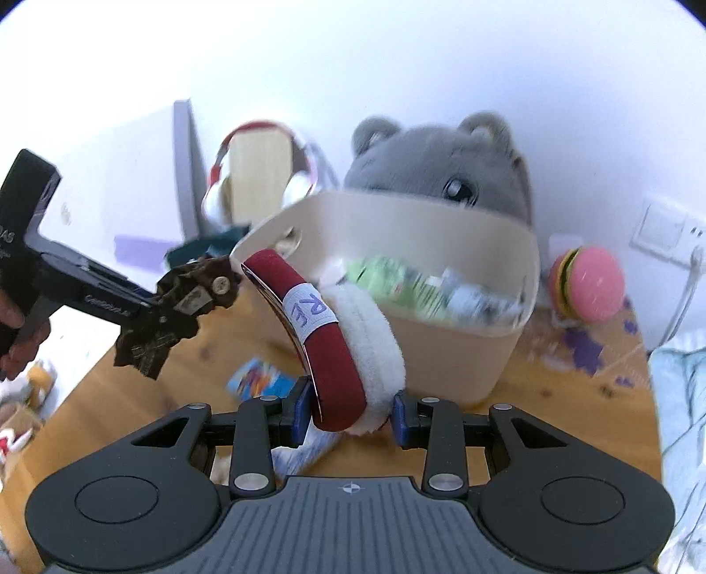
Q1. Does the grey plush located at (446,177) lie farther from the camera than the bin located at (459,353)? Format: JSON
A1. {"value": true}

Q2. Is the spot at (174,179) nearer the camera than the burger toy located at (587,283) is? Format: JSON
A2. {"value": false}

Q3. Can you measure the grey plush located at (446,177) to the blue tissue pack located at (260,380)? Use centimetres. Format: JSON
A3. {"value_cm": 33.2}

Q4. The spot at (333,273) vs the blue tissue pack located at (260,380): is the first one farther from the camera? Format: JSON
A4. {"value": true}

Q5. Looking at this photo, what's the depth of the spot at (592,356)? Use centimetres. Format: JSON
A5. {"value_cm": 31.6}

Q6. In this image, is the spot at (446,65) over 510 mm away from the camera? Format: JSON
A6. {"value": false}

